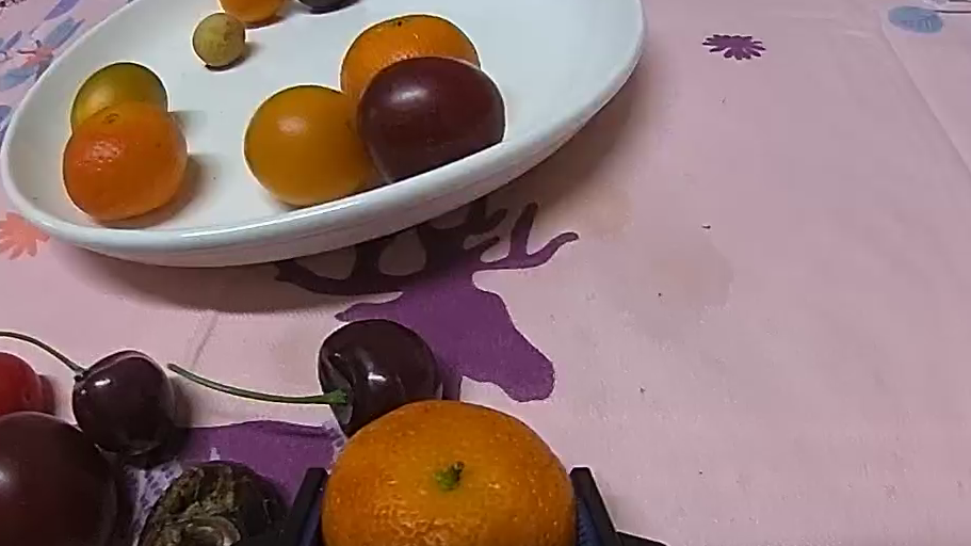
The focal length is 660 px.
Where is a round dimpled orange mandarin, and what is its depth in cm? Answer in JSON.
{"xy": [447, 522], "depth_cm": 9.5}
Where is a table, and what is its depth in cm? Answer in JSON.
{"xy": [819, 276], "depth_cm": 16.0}
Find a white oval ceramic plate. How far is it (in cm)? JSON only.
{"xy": [553, 19], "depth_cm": 25.0}
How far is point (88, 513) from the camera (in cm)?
12.8
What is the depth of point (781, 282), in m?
0.162
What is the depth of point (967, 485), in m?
0.116
